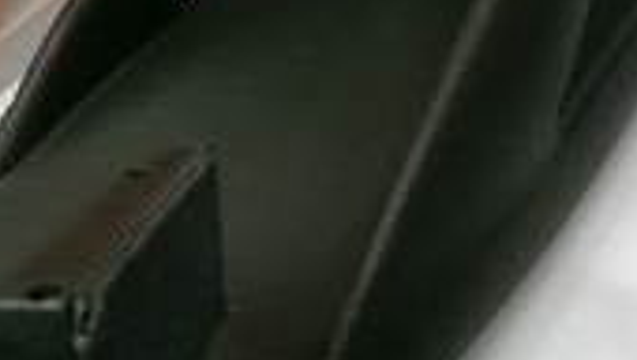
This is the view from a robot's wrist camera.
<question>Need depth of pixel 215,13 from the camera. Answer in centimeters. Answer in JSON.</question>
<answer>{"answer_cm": 19.8}</answer>
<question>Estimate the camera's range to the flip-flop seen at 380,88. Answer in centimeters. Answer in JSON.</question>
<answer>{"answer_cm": 17.3}</answer>
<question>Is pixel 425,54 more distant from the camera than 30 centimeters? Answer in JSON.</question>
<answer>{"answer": false}</answer>
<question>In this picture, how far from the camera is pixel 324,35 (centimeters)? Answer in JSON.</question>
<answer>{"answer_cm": 18.8}</answer>
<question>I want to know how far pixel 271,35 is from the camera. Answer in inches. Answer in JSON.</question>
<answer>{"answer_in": 7.5}</answer>
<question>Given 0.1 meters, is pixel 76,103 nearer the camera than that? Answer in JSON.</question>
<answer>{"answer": false}</answer>
